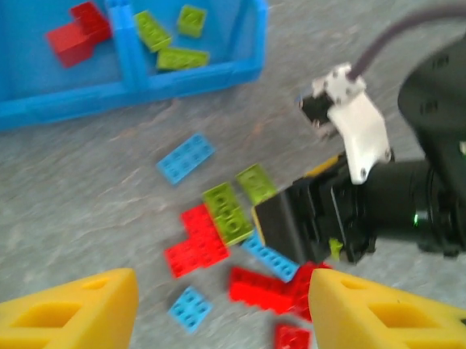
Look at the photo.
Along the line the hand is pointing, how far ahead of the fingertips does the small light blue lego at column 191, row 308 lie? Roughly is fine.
Projected onto the approach axis, the distance from the fingertips to the small light blue lego at column 191, row 308 comes to 155 mm.
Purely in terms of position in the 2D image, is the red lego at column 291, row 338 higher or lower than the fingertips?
The red lego at column 291, row 338 is lower in the 2D image.
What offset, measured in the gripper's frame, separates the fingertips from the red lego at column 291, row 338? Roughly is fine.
The arm brings its fingertips to the red lego at column 291, row 338 by translating the gripper 71 mm right, 228 mm down and 145 mm forward.
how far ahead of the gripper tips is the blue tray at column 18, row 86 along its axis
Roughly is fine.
Only counting the approach direction, the blue tray is forward of the fingertip plane by 313 mm.
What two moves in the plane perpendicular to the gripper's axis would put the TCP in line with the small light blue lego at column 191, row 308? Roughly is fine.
Centering the claw on the small light blue lego at column 191, row 308 means moving it 31 mm left and 197 mm down.
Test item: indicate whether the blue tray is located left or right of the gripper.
The lateral correction needed for the blue tray is to the left.
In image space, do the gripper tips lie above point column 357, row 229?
No.
